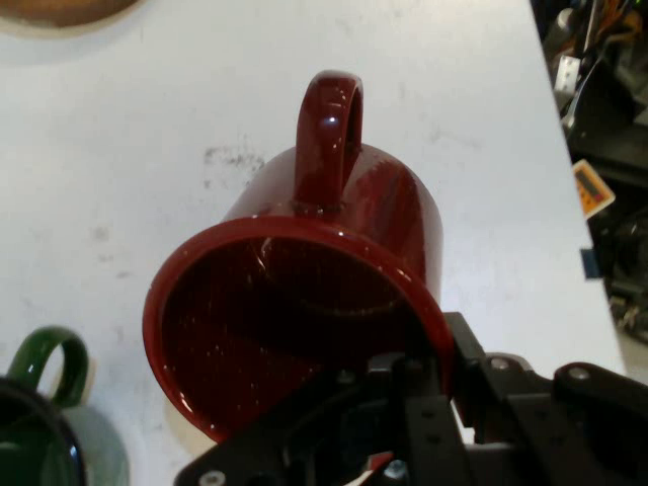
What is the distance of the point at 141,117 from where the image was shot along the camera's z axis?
1.124 feet

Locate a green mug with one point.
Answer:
[42,425]

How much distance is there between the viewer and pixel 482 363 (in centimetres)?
14.2

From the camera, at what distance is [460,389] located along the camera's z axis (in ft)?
0.51

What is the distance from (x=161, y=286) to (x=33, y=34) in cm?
26.6

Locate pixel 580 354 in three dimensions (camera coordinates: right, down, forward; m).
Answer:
(0.127, 0.056, 0.307)

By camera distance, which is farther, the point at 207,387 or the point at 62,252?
the point at 62,252

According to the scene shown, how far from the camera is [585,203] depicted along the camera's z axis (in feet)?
2.26

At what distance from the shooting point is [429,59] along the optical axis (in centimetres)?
35.2

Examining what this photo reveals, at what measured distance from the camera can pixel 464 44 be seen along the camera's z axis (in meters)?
0.35

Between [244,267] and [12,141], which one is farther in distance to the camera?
[12,141]

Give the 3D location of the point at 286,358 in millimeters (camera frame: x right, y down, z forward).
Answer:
(-14, 42, 221)

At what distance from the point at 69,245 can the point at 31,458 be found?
105 millimetres

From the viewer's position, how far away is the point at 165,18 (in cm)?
36.0

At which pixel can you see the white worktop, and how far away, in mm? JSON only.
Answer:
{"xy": [152, 131], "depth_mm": 340}

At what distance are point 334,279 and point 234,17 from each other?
0.665ft

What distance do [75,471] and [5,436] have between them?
99 mm

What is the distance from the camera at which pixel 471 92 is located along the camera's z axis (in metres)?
0.35

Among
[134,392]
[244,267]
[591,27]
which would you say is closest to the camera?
[244,267]
